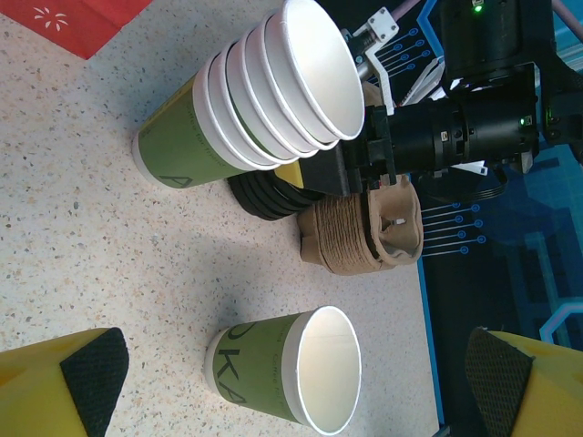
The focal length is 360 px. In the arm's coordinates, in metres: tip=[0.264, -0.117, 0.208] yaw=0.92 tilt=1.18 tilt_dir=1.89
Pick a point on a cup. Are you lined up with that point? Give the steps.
Cup: pixel (274, 373)
Going straight down, the gripper lands at: (22, 353)
Error right in the image ≈ 0.124 m
Error up in the image ≈ -0.010 m
Image right, in the arm's axes = (cos(yaw), sin(yaw)) = (cos(0.92), sin(0.92)) = (0.606, 0.796)
Image up, in the arm's axes = (-sin(yaw), cos(yaw)) = (-0.796, 0.606)
Move = error right × image right + error up × image up = 0.124 × (0.606, 0.796) + (-0.010) × (-0.796, 0.606) = (0.083, 0.093) m
New position = tip + move = (0.264, -0.117) + (0.083, 0.093) = (0.347, -0.024) m
Length of the move = √(0.083² + 0.093²) = 0.125 m
Lined up (within 0.02 m)? 0.125 ≥ 0.02, so no
